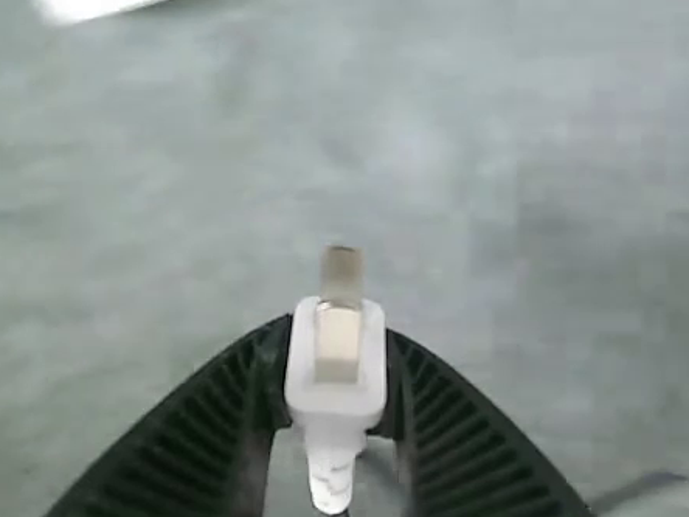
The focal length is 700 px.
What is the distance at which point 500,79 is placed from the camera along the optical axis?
17.6 centimetres

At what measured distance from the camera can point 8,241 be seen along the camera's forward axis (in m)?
0.207

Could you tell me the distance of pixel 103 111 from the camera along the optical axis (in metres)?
0.187

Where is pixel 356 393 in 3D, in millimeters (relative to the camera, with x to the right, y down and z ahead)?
(2, 23, 119)

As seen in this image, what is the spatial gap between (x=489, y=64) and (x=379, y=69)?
0.092 ft

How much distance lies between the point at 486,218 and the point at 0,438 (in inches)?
6.93

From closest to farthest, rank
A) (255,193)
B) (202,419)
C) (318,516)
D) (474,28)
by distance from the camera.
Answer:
(202,419), (474,28), (255,193), (318,516)

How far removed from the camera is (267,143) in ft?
0.615

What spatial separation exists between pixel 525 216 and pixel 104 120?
0.382ft

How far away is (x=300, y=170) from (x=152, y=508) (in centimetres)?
11.6

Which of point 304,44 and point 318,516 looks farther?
point 318,516

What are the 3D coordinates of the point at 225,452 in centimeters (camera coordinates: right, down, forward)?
(-1.6, 2.7, 9.9)

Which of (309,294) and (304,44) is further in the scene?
(309,294)

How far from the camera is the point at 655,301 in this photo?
0.664 ft

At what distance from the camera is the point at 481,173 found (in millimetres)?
187

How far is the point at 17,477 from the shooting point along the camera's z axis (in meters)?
0.250

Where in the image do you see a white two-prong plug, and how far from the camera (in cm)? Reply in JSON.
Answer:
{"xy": [334, 382], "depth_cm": 11.9}

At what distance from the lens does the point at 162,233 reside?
7.96 inches
